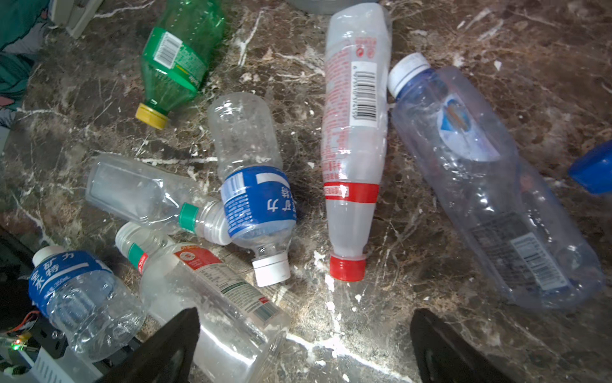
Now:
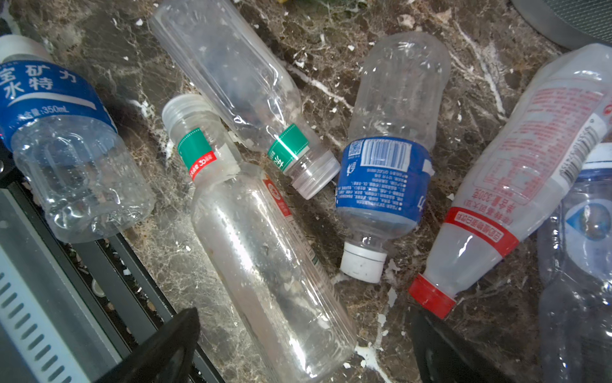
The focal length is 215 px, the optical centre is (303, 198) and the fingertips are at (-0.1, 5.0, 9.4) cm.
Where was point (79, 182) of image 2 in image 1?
[83, 317]
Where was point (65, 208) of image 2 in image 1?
[78, 339]
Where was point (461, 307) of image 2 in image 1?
[391, 258]
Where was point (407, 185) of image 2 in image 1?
[250, 200]
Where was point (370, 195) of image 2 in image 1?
[231, 222]
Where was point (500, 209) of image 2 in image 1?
[335, 170]
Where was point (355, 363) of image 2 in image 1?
[327, 357]
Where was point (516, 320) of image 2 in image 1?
[448, 241]
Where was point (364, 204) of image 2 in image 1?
[232, 230]
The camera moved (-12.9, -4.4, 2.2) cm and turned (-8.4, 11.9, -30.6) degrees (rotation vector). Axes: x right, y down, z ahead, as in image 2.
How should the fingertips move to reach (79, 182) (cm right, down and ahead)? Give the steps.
Match in image 1: (83, 317)
Lens distortion: small
Corrected for the turn = (83, 317) rotated by (8.4, -11.9, 30.6) degrees = (-58, 137)
Parallax in x = -58 − 79 = -137 px
Pixels from centre = -58 − 303 = -361 px
Depth = (focal length × move right − pixels from centre × move ahead) / parallax = (215 × (-12.9) − (-361) × 2.2) / (-137) = (-2773.5 − (-794.2)) / (-137) = -1979.3 / (-137) = 14.4 cm
Right of the camera = (x − centre x) × depth / focal length = (79 − 303) × 14.4 / 215 = -15.0 cm
Down from the camera = (y − centre y) × depth / focal length = (182 − 198) × 14.4 / 215 = -1.1 cm
From the fingertips = (right, down, depth) − fingertips = (-15.0, -1.1, 14.4) − (-0.1, 5.0, 9.4) = (-14.9, -6.1, 5.0) cm
If I closed now, would that point be between the fingertips? no
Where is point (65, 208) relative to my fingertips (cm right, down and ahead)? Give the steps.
Match in image 1: (78, 339)
Lens distortion: small
Corrected for the turn = (78, 339) rotated by (8.4, -11.9, 30.6) degrees = (-77, 158)
Parallax in x = -77 − 65 = -142 px
Pixels from centre = -77 − 303 = -380 px
Depth = (focal length × move right − pixels from centre × move ahead) / parallax = (215 × (-12.9) − (-380) × 2.2) / (-142) = (-2773.5 − (-836)) / (-142) = -1937.5 / (-142) = 13.6 cm
Right of the camera = (x − centre x) × depth / focal length = (65 − 303) × 13.6 / 215 = -15.1 cm
Down from the camera = (y − centre y) × depth / focal length = (208 − 198) × 13.6 / 215 = 0.6 cm
From the fingertips = (right, down, depth) − fingertips = (-15.1, 0.6, 13.6) − (-0.1, 5.0, 9.4) = (-15.0, -4.4, 4.2) cm
If I closed now, would that point be between the fingertips? no
